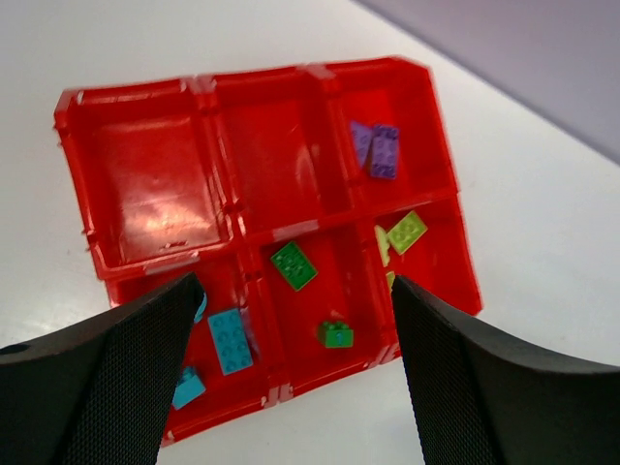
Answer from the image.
Q: After mirroring the image left-to-right, would the purple brick at (384, 154) sit to the left or right of the green brick at (289, 259)?
A: left
Q: If the photo is trimmed a little at a time from the bottom, which of the purple brick at (384, 154) or the green brick at (289, 259) gets cut off first?
A: the green brick
Q: Which side edge of the image is the purple brick at (384, 154) not nearer to than the green brick at (289, 259), right or left?
A: left
